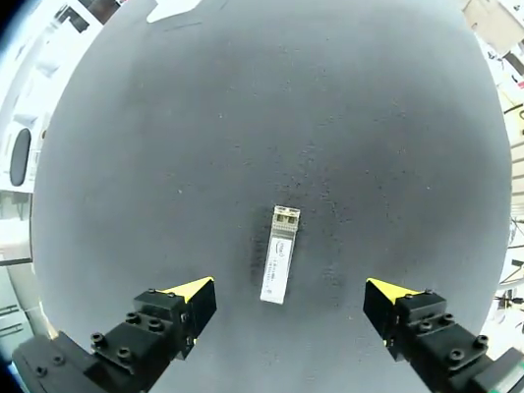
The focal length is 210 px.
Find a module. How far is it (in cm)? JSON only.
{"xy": [277, 261], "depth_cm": 11.0}
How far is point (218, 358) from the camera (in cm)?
11.2
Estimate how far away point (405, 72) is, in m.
0.122
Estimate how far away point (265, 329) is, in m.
0.113
